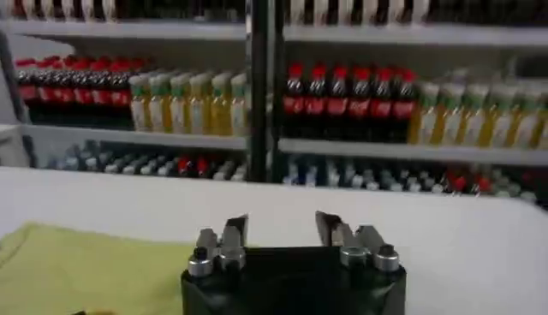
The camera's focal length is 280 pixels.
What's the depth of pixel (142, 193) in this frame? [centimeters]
44.3 cm.
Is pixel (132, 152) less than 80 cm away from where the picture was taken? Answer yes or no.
No.
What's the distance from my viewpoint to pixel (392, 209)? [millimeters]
423 mm.
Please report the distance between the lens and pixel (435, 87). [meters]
0.894 m.
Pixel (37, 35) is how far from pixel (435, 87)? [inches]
57.0 in.
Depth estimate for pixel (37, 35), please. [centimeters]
107.0 cm.
